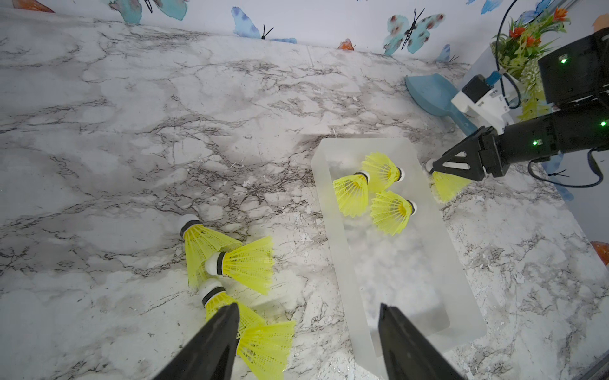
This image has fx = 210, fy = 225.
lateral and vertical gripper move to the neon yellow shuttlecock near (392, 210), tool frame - Right: 13.4 cm, then down: 8.7 cm
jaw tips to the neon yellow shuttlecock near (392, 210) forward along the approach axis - 22.8 cm
